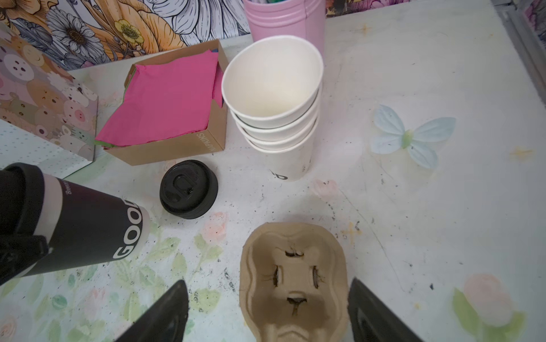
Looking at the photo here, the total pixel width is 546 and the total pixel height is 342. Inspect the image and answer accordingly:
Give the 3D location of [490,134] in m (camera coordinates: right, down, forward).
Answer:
(0.304, -0.057, 0.260)

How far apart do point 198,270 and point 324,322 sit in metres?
0.19

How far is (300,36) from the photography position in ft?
0.78

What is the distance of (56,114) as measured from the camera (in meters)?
0.38

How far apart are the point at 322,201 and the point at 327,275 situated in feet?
0.35

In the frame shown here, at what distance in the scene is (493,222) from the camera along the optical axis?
0.23 m

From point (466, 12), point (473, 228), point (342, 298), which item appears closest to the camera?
point (342, 298)

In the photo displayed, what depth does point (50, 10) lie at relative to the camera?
471 mm

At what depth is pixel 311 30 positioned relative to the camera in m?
0.24

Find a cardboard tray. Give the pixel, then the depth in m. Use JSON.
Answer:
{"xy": [177, 148], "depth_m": 0.340}

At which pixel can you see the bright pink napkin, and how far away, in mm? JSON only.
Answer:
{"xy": [168, 100], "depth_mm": 373}

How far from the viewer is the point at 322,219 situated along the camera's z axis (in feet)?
0.88

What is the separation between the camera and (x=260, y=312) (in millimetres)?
198

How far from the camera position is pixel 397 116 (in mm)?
298

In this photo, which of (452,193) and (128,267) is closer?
(452,193)

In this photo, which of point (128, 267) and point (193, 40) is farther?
point (193, 40)

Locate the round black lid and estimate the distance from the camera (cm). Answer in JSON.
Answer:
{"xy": [188, 189], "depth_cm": 29.8}

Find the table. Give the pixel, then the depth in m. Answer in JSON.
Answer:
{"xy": [414, 207], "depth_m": 0.249}

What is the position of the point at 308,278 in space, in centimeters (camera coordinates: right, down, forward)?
(4.7, 10.9, 22.2)

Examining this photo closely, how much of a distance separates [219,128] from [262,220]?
0.17 m

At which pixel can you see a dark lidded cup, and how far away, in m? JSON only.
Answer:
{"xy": [88, 228], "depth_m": 0.173}

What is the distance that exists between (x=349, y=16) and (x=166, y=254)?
0.55 meters

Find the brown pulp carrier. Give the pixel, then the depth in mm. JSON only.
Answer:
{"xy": [256, 246], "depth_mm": 214}
